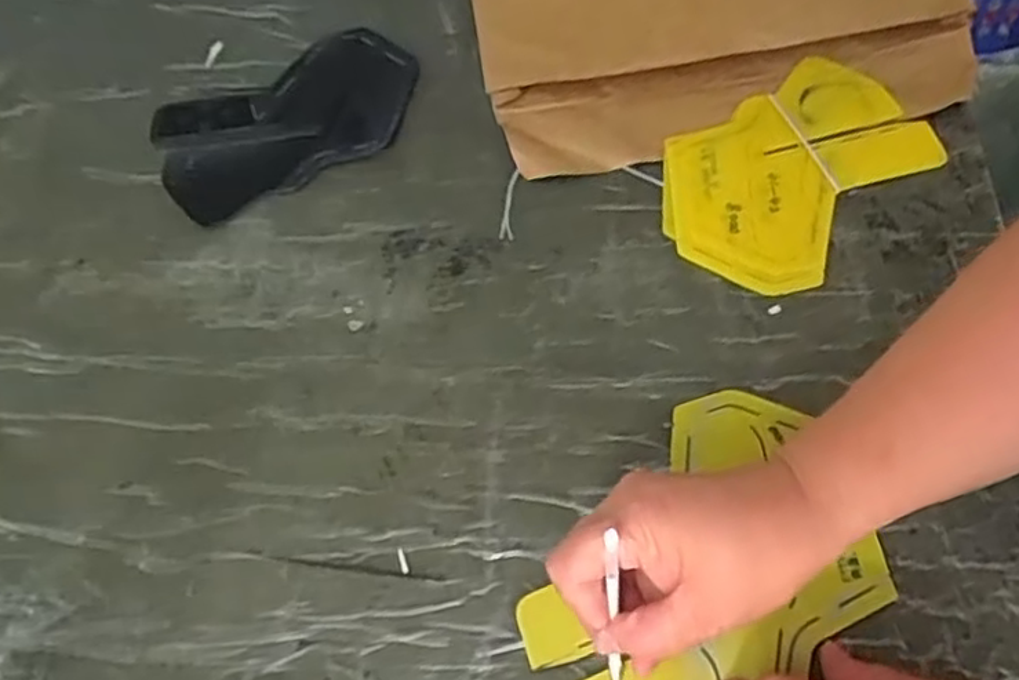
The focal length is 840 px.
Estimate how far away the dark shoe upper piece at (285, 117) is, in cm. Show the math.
Edges: (160, 178), (418, 69)
Physical size ≈ 20.3 cm
Size in pixels = √((418 − 160)² + (178 − 69)²) = 280 px
Distance from the camera = focal length × physical size ÷ size in pixels = 840 × 20.3 ÷ 280 = 60.9 cm
